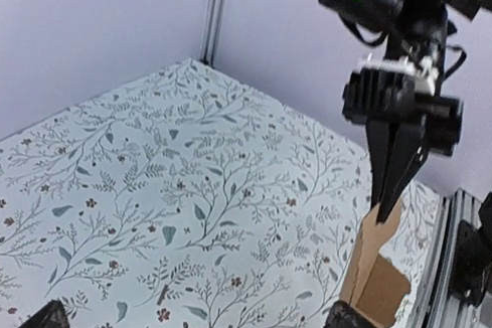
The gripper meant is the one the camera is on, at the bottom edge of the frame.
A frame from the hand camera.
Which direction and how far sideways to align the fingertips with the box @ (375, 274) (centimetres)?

right 16.4 cm

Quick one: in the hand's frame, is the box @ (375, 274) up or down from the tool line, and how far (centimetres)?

down 13.3 cm

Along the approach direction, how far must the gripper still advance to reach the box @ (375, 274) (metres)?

0.137 m

